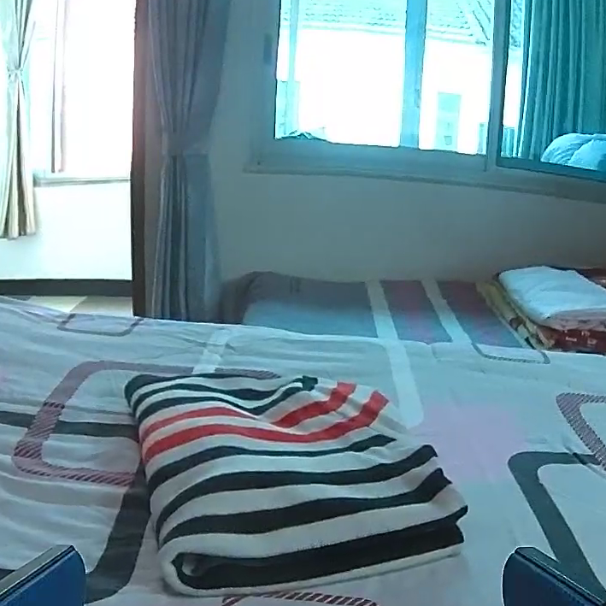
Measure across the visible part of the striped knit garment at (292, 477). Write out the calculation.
Actual size ~ 23.6 cm
Edges: (148, 486), (440, 468)
Size in the image = sqrt((440 - 148)**2 + (486 - 468)**2) = 293 px
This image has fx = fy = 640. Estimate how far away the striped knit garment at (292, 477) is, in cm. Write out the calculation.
Distance from the camera = focal length * actual size / size in the image = 640 * 23.6 / 293 = 51.5 cm
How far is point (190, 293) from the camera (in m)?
2.13
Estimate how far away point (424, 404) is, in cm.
71.2
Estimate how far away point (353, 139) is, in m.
2.24
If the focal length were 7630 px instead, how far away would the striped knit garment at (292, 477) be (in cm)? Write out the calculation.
Distance from the camera = focal length * actual size / size in the image = 7630 * 23.6 / 293 = 614.6 cm
